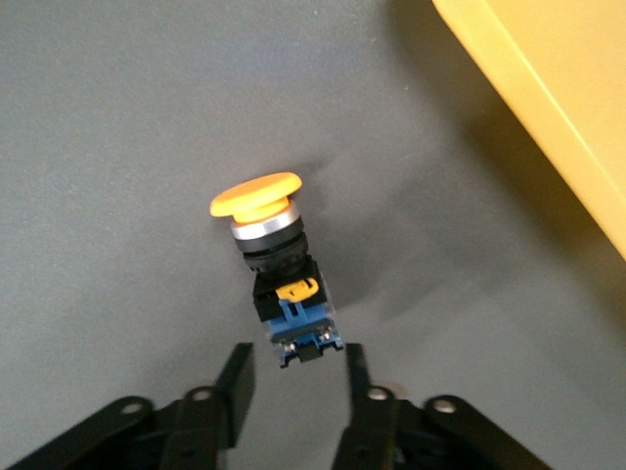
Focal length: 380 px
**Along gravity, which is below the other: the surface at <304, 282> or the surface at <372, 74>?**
It's the surface at <372, 74>.

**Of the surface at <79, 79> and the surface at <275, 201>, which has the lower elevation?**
The surface at <79, 79> is lower.

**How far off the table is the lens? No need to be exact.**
The camera is at 0.17 m.

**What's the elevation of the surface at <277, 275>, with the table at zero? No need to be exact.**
It's 0.03 m up.

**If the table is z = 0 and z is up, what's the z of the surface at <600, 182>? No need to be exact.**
Its height is 0.03 m.

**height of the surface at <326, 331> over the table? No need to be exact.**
It's 0.04 m up.

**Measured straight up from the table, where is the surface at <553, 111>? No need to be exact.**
Its height is 0.03 m.

